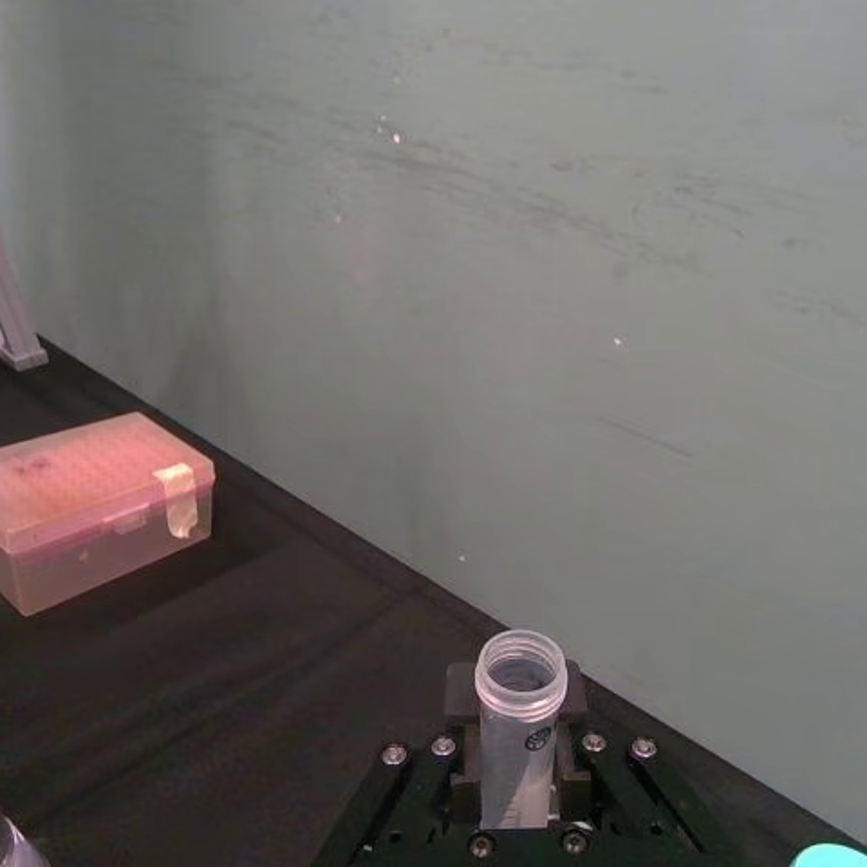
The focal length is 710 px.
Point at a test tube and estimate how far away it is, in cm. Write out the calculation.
Location: (522, 676)
Endpoints: (481, 729), (555, 729)
Apparent size = 555 − 481 = 74 px
Real size ≈ 1.5 cm
Depth = focal length × real size ÷ apparent size = 710 × 1.5 ÷ 74 = 14.4 cm
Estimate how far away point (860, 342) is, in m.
0.59
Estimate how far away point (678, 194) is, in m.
0.64
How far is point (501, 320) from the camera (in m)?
0.79
